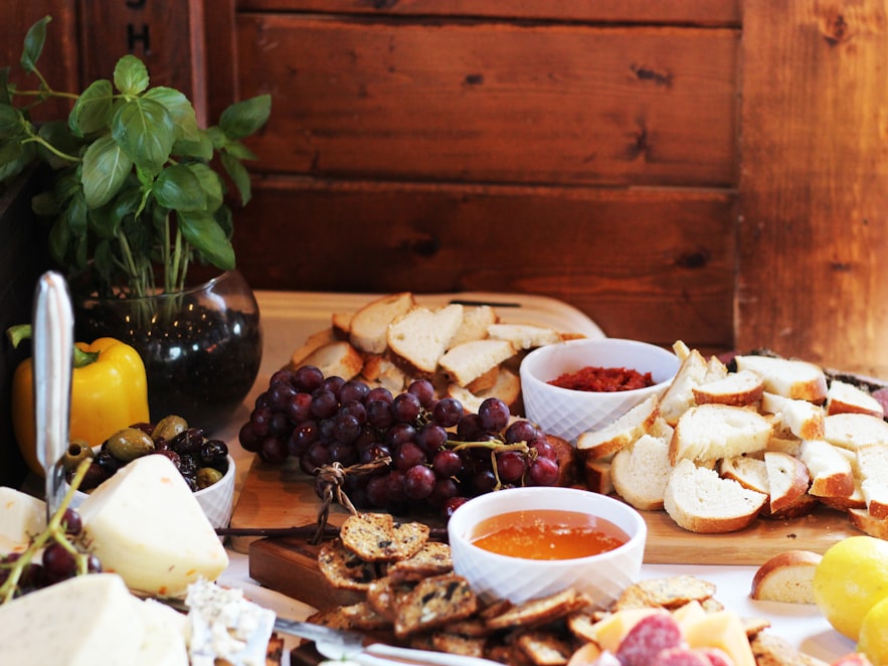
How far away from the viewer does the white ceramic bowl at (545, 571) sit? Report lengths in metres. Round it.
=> 1.0 m
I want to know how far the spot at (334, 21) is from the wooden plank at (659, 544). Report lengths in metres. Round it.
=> 0.7 m
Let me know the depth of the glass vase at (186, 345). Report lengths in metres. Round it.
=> 1.4 m
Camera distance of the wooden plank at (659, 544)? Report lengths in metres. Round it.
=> 1.2 m
